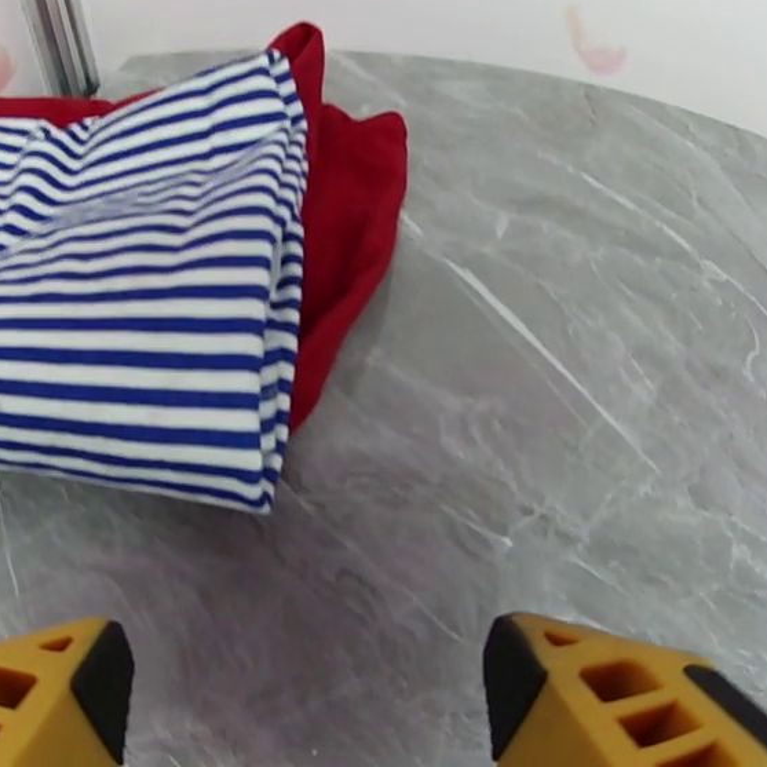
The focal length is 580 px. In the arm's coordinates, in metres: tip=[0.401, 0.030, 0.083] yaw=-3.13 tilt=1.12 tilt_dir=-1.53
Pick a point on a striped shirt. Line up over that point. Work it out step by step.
Striped shirt: at (77, 303)
Where the gripper would land: (327, 681)
Offset right in the image ≈ -0.074 m
Offset up in the image ≈ 0.097 m
Image right, in the arm's axes = (cos(yaw), sin(yaw)) = (cos(-3.13), sin(-3.13)) = (-1.000, -0.012)
Image up, in the arm's axes = (-sin(yaw), cos(yaw)) = (0.012, -1.000)
Move = offset right × image right + offset up × image up = -0.074 × (-1.000, -0.012) + 0.097 × (0.012, -1.000) = (0.075, -0.096) m
Goal = tip + move = (0.401, 0.030) + (0.075, -0.096) = (0.476, -0.066) m
Distance to move = √(0.075² + (-0.096)²) = 0.122 m
Lined up to begin with (within 0.02 m)? 0.122 ≥ 0.02, so no
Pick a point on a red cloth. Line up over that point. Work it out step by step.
Red cloth: at (357, 157)
Where the gripper would land: (327, 681)
Offset right in the image ≈ 0.018 m
Offset up in the image ≈ 0.231 m
Image right, in the arm's axes = (cos(yaw), sin(yaw)) = (cos(-3.13), sin(-3.13)) = (-1.000, -0.012)
Image up, in the arm's axes = (-sin(yaw), cos(yaw)) = (0.012, -1.000)
Move = offset right × image right + offset up × image up = 0.018 × (-1.000, -0.012) + 0.231 × (0.012, -1.000) = (-0.015, -0.231) m
Goal = tip + move = (0.401, 0.030) + (-0.015, -0.231) = (0.386, -0.201) m
Distance to move = √((-0.015)² + (-0.231)²) = 0.231 m
Lined up to begin with (within 0.02 m)? 0.231 ≥ 0.02, so no
